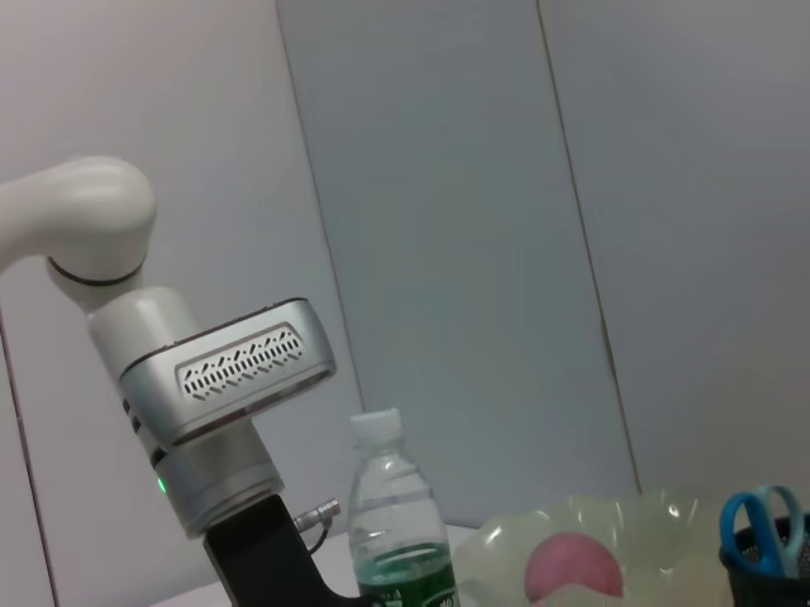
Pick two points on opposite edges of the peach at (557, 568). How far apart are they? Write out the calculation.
Actual span ≈ 6.4 cm
Edge pixels: (525, 572), (617, 562)
Apparent span = sqrt((617 - 525)^2 + (572 - 562)^2) = 93 px
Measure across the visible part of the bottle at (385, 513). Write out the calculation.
Actual span ≈ 5.5 cm
Edge pixels: (349, 519), (436, 505)
Apparent span = sqrt((436 - 349)^2 + (519 - 505)^2) = 88 px
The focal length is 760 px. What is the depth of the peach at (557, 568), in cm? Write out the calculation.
Distance from the camera = focal length * actual span / apparent span = 760 * 6.4 / 93 = 52.3 cm
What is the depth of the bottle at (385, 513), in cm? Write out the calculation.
Distance from the camera = focal length * actual span / apparent span = 760 * 5.5 / 88 = 47.5 cm
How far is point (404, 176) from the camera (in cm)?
84.2
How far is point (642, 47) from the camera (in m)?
0.59
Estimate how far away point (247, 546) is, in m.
0.42
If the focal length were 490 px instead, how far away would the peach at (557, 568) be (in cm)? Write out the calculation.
Distance from the camera = focal length * actual span / apparent span = 490 * 6.4 / 93 = 33.7 cm
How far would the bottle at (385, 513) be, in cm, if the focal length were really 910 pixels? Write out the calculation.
Distance from the camera = focal length * actual span / apparent span = 910 * 5.5 / 88 = 56.9 cm
